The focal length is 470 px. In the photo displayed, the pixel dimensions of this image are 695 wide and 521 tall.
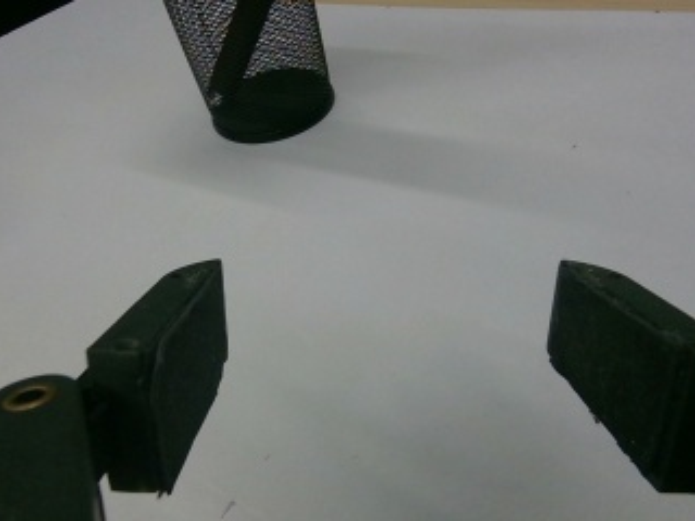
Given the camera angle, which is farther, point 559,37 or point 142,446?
point 559,37

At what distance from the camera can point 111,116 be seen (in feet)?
1.136

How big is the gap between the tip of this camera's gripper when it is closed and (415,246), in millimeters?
106

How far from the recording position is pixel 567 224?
21.0 cm

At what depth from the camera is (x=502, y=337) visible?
17.8cm

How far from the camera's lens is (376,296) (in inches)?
7.87

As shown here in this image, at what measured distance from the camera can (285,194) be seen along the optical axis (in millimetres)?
255

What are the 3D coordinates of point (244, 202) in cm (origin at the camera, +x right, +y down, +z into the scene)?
(-5.6, -3.1, 25.5)

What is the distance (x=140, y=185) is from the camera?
28.2cm

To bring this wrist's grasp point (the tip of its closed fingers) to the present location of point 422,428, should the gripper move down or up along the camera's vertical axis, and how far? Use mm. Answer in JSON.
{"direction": "down", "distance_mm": 51}

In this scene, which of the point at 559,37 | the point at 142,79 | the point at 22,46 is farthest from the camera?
the point at 22,46

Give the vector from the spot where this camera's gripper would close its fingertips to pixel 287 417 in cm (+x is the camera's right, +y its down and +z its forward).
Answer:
(-3.1, 5.0, 5.8)

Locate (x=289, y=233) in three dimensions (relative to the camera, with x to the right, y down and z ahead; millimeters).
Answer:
(-28, -13, 233)

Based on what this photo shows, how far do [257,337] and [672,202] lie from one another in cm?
19.1

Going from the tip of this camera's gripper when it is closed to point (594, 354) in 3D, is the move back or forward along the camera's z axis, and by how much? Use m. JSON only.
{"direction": "back", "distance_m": 0.029}

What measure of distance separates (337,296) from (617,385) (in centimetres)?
13.5

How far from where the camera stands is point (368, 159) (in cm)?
26.4

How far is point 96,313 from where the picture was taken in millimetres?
218

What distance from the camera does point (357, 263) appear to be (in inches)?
8.41

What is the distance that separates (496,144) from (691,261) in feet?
0.359

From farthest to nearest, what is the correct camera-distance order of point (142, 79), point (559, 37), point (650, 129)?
point (142, 79)
point (559, 37)
point (650, 129)

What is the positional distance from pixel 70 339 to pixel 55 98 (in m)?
0.264

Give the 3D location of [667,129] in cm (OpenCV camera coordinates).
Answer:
(16.6, -6.8, 24.2)

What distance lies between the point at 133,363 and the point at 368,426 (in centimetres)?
11.3

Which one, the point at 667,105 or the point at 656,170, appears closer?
the point at 656,170

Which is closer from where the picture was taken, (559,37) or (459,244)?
(459,244)

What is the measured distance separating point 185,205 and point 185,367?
20.2 centimetres
